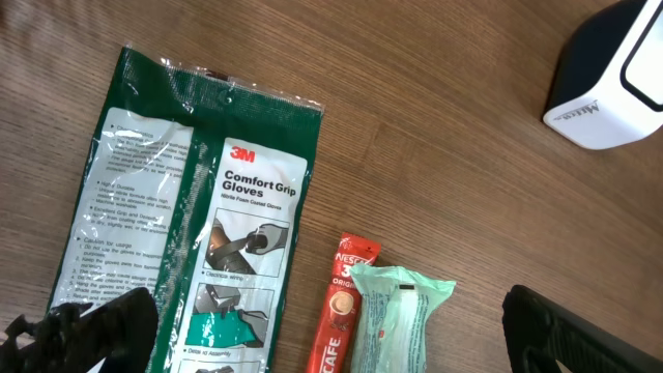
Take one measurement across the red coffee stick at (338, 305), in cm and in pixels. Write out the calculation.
Physical size ≈ 2.5 cm
Edges: (324, 301), (358, 312)
Size in the image = sqrt((358 - 324)^2 + (312 - 301)^2) = 36 px
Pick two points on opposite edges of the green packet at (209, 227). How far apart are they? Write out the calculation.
Physical size ≈ 13.3 cm
Edges: (79, 193), (293, 250)
Size in the image = sqrt((293 - 79)^2 + (250 - 193)^2) = 221 px
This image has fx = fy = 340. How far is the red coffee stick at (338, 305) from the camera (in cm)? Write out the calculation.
Distance from the camera = focal length * physical size / size in the image = 340 * 2.5 / 36 = 23.6 cm
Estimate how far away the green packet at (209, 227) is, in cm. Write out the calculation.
Distance from the camera = focal length * physical size / size in the image = 340 * 13.3 / 221 = 20.5 cm
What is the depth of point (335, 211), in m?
0.258
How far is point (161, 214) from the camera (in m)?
0.204
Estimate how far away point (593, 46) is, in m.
0.306
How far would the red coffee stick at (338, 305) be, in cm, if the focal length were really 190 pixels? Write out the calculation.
Distance from the camera = focal length * physical size / size in the image = 190 * 2.5 / 36 = 13.2 cm
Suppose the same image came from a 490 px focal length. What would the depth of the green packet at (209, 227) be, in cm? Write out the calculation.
Distance from the camera = focal length * physical size / size in the image = 490 * 13.3 / 221 = 29.5 cm
